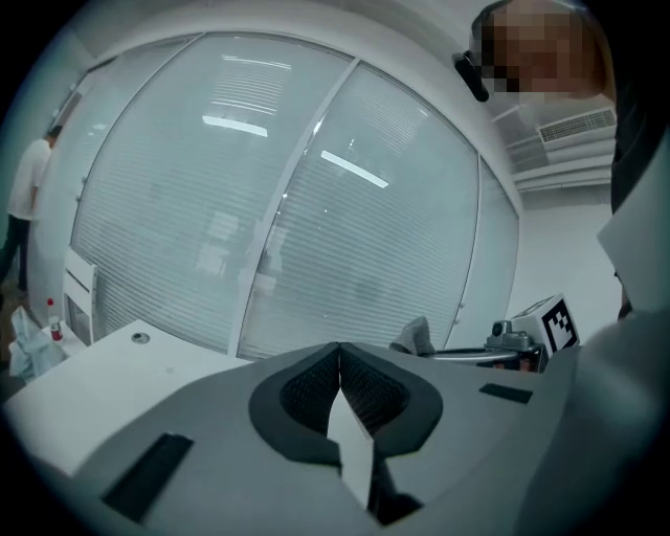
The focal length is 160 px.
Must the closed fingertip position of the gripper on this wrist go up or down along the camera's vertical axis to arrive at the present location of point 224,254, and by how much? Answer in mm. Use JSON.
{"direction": "up", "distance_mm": 93}

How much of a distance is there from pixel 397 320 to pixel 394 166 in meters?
0.676

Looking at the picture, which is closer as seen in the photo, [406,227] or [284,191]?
[284,191]

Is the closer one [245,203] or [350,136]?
[245,203]

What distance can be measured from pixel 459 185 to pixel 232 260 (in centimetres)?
118.1

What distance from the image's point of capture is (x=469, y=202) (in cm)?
77.0

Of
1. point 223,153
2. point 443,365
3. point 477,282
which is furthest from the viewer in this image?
point 477,282

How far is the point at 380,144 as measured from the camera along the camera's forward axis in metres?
0.569

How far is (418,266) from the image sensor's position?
0.666 metres

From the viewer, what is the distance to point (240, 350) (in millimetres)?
468

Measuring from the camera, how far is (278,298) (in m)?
0.505

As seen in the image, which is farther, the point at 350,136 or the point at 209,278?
the point at 350,136

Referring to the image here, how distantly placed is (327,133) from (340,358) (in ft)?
2.316

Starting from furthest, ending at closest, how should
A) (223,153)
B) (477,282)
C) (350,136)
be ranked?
(477,282)
(350,136)
(223,153)

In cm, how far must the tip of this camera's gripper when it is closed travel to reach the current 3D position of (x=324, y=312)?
46.3

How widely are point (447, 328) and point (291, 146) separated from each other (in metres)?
1.170

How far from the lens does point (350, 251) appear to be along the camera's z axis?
566mm

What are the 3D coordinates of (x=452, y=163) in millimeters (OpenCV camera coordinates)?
(691, -617, 714)

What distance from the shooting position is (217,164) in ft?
1.308

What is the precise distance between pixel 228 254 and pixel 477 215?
1.352m

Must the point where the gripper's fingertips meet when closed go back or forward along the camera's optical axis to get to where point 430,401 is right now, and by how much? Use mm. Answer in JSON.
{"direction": "back", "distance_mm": 68}

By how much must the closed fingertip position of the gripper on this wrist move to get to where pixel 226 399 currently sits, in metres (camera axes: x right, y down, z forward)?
(-0.050, -0.003, -0.067)

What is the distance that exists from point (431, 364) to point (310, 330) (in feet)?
1.747

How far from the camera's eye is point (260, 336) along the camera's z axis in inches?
19.45

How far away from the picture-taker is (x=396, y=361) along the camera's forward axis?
0.078 metres

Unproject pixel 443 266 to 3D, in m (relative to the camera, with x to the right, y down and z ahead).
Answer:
(0.546, -0.005, 0.720)

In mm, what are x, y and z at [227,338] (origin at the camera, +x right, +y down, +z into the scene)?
(-375, 246, 456)
